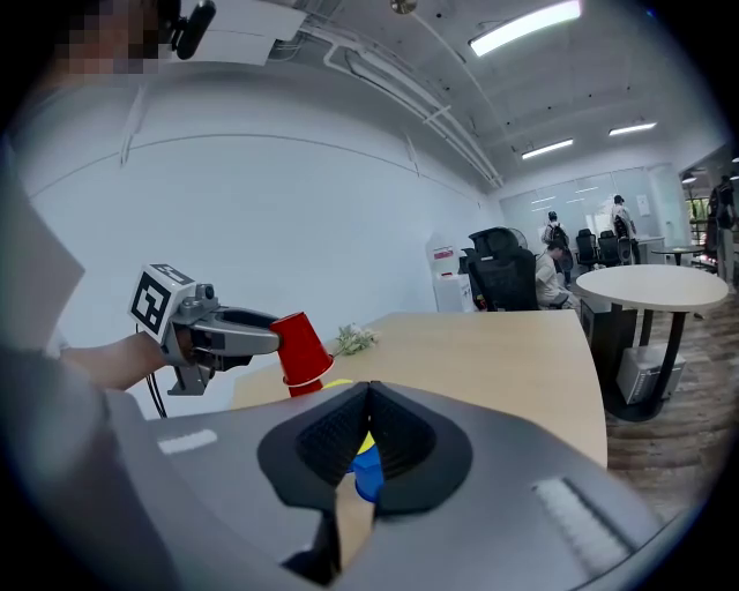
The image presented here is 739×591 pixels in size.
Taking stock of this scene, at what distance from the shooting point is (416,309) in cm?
155.9

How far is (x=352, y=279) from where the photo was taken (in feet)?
3.82

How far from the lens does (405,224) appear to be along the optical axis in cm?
156.4

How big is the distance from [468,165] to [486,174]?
62.7 cm

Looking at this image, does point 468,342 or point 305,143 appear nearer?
point 468,342

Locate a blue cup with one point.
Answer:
(368, 472)

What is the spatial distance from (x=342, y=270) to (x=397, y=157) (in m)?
1.53

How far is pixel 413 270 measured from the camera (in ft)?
5.19

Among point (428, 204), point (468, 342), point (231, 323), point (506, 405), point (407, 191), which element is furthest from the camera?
point (428, 204)

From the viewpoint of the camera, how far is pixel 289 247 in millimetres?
919

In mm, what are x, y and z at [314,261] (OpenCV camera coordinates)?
(-327, -208, 1007)

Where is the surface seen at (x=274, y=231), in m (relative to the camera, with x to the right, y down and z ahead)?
(-0.528, -0.361, 0.870)

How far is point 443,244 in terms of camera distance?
5.265 feet

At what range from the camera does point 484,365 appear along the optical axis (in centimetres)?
38.2

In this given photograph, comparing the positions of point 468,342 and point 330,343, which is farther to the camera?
point 330,343

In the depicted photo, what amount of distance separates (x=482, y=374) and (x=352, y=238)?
3.582 ft

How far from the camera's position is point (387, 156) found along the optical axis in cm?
151.1

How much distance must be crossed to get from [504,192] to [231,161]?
18.233 feet

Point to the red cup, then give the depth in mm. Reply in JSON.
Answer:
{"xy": [303, 349], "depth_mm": 189}
